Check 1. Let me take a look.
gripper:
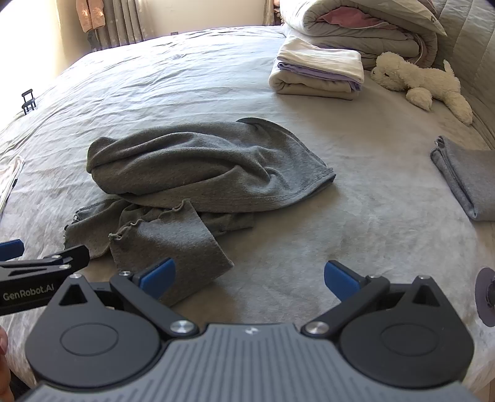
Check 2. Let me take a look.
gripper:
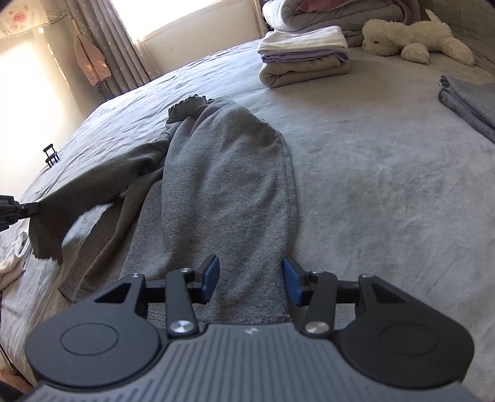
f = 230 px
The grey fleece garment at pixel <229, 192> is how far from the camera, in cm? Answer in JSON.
{"answer_cm": 24.1}
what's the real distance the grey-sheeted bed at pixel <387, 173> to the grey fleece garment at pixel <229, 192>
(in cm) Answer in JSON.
{"answer_cm": 16.4}
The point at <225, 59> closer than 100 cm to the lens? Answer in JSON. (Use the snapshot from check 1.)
{"answer": true}
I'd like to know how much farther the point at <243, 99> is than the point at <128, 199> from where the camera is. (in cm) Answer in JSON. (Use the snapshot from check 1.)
{"answer_cm": 20.6}
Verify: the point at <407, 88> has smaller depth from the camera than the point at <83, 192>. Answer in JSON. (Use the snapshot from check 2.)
{"answer": false}
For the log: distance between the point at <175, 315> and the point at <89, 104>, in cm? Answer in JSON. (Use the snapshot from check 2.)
{"answer_cm": 301.0}
